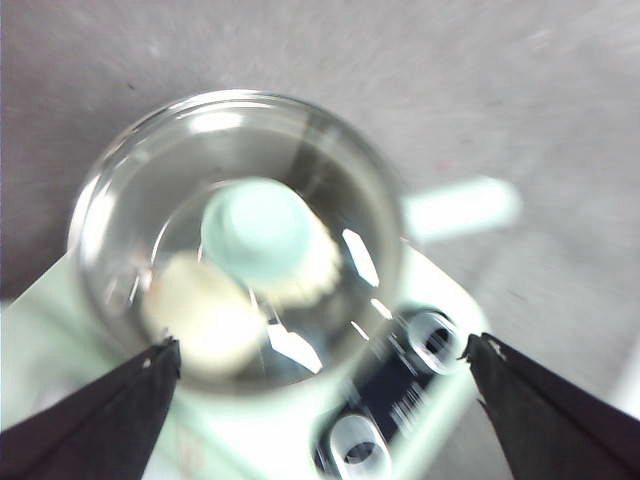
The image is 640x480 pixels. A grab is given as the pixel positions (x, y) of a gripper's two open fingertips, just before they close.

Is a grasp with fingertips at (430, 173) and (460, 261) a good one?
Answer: Yes

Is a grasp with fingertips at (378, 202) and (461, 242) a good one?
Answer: No

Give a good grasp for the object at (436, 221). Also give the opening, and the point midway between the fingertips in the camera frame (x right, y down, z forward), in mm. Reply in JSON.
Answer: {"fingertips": [[431, 186], [451, 249]], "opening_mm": 43, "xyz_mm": [75, -15, 298]}

